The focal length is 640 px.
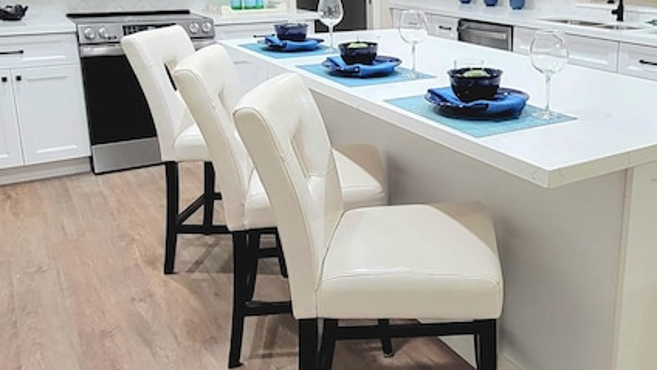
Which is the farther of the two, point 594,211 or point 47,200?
point 47,200

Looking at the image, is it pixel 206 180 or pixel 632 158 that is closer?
pixel 632 158

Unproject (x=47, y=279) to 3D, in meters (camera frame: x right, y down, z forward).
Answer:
(-1.11, 0.36, 3.04)

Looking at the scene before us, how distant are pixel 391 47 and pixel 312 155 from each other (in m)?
1.11

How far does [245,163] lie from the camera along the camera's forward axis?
2.13 m

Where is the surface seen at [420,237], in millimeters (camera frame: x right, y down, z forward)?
(247, 130, 1644)

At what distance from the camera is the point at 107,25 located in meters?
4.03

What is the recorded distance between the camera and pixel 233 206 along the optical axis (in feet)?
6.98

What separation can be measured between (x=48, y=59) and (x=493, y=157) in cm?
343

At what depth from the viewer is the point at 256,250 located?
2396mm

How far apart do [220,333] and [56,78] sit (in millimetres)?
2315

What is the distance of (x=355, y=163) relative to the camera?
2.22m

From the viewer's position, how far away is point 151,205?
12.3 feet

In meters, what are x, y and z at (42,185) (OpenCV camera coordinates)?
(-1.61, -0.04, 4.22)

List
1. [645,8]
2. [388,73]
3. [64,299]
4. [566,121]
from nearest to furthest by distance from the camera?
[566,121] → [388,73] → [64,299] → [645,8]

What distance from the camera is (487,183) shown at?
1.89 m

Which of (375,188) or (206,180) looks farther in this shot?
(206,180)

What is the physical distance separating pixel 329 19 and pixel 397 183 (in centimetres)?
79

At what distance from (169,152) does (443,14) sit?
2.84 meters

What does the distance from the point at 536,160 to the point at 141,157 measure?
11.5 feet

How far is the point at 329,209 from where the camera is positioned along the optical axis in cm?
181

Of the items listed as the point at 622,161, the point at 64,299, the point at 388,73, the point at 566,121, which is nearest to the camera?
the point at 622,161

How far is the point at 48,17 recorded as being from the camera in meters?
4.34
